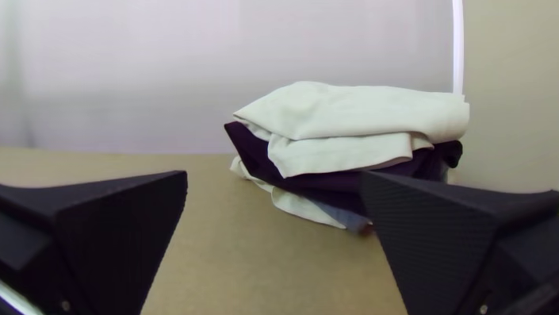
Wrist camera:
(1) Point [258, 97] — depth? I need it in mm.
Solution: It's 617 mm away.
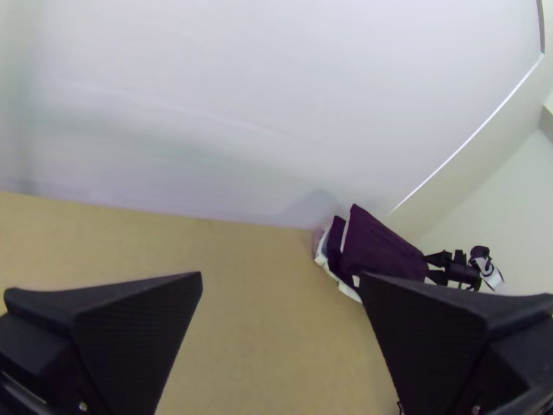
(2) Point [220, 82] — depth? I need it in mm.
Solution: It's 452 mm away.
